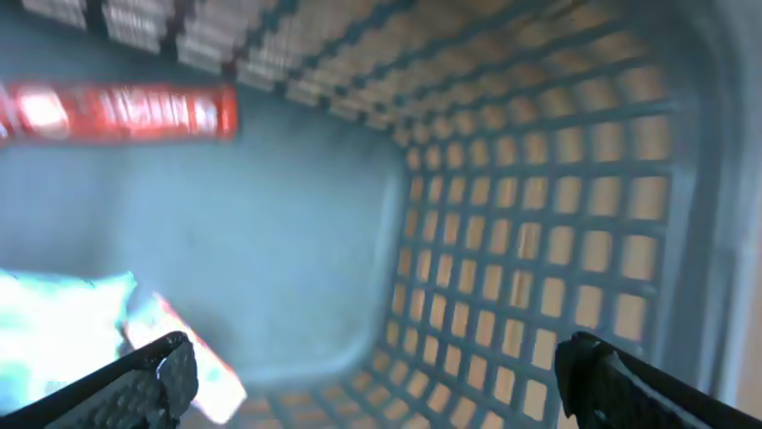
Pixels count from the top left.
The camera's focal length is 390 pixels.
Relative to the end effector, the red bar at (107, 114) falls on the left.
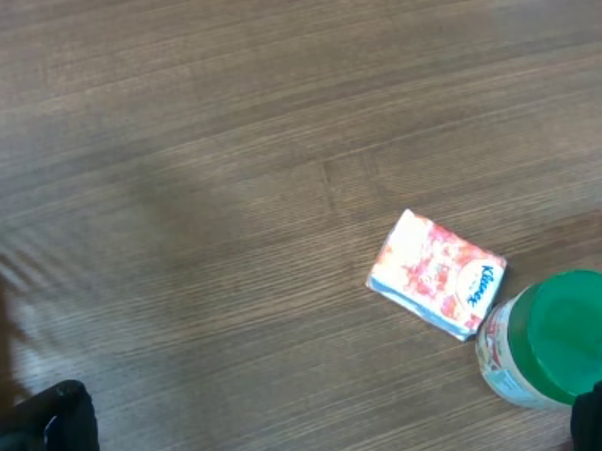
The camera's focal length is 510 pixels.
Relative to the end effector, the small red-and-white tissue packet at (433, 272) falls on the right.
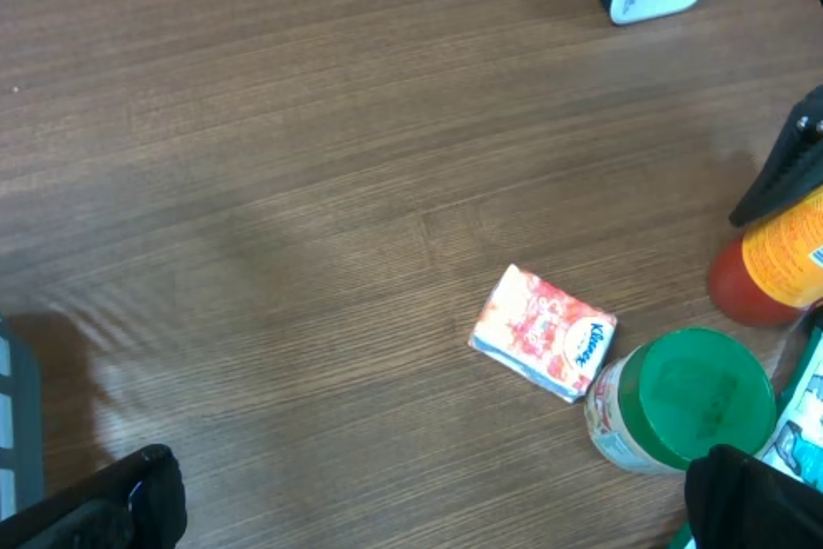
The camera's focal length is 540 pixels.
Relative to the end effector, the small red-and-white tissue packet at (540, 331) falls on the right.
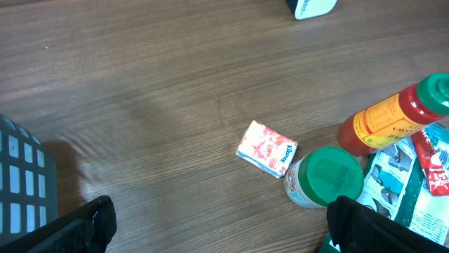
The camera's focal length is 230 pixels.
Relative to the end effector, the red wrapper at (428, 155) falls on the right.
